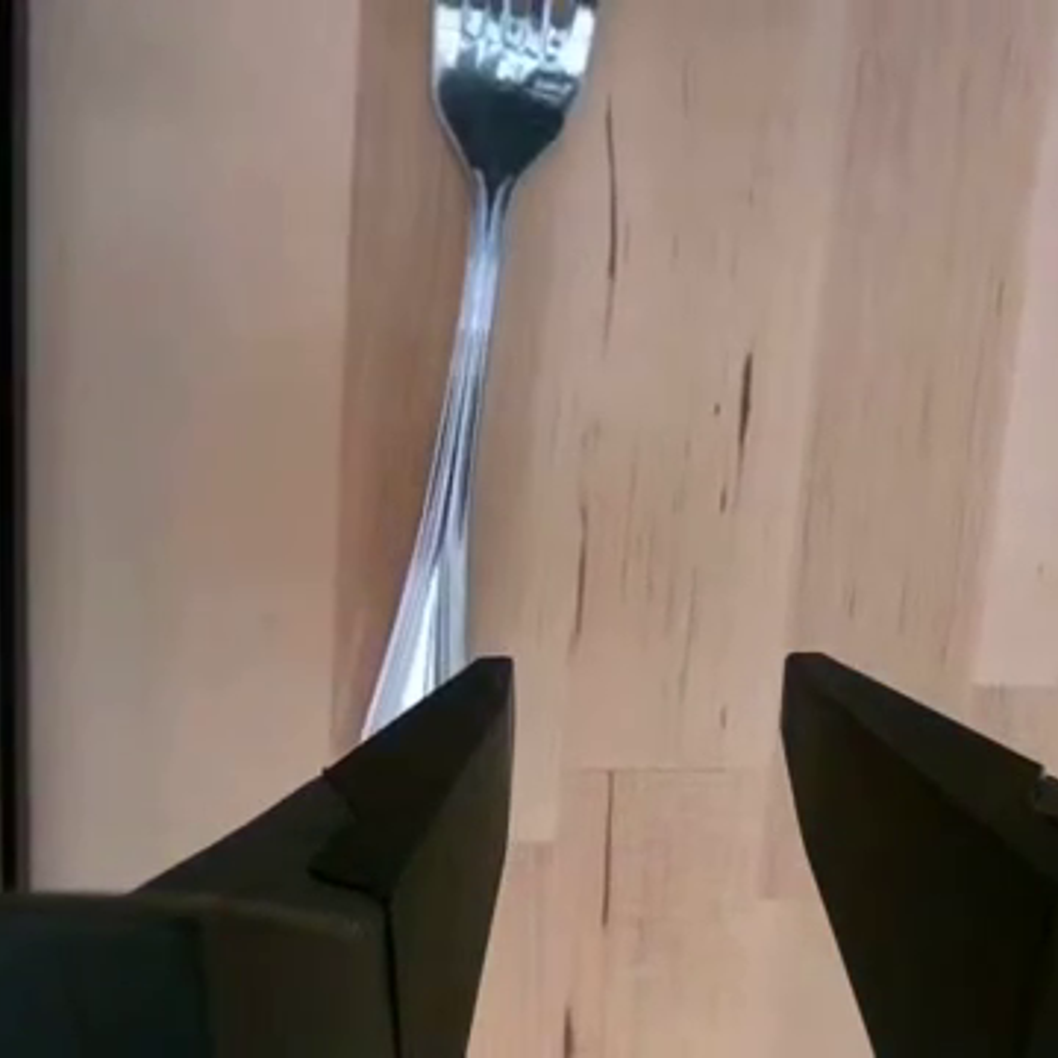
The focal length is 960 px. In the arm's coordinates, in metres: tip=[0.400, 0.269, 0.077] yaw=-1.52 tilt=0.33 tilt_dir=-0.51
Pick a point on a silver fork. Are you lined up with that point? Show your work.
Silver fork: at (542, 72)
Spot straight below the gripper: (560, 613)
Error right in the picture ≈ -0.005 m
Error up in the picture ≈ 0.096 m
Picture right, in the arm's axes = (cos(yaw), sin(yaw)) = (cos(-1.52), sin(-1.52)) = (0.051, -0.999)
Picture up, in the arm's axes = (-sin(yaw), cos(yaw)) = (0.999, 0.051)
Move = error right × picture right + error up × picture up = -0.005 × (0.051, -0.999) + 0.096 × (0.999, 0.051) = (0.096, 0.010) m
New position = tip + move = (0.400, 0.269) + (0.096, 0.010) = (0.496, 0.279) m
Distance to move = √(0.096² + 0.010²) = 0.097 m
Lined up (within 0.02 m)? 0.097 ≥ 0.02, so no
